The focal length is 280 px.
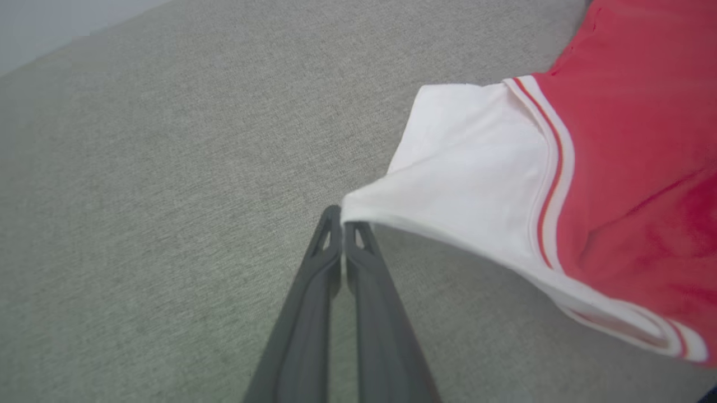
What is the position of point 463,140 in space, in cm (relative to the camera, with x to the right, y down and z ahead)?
(5.6, -2.7, 14.7)

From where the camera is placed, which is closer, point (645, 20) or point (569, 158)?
point (569, 158)

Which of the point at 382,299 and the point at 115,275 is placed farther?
the point at 115,275

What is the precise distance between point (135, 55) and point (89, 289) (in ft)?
0.685

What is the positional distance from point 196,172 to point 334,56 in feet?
0.399

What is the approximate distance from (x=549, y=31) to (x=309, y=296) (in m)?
0.236

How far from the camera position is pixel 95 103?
0.207 metres

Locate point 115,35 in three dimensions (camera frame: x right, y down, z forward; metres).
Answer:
(-0.251, -0.159, 0.266)

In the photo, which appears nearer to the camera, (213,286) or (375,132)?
(213,286)

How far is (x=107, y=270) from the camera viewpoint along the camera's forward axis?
5.45 inches

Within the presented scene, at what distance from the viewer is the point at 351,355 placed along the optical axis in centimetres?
11.8

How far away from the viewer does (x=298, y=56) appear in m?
0.200

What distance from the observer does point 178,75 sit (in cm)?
20.8

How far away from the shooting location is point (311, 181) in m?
0.151

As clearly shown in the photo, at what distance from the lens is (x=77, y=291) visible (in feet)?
0.443

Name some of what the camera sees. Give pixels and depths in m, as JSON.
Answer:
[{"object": "sleeve", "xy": [465, 163], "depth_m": 0.138}]

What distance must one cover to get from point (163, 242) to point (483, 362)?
166 millimetres

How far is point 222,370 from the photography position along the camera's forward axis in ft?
0.387
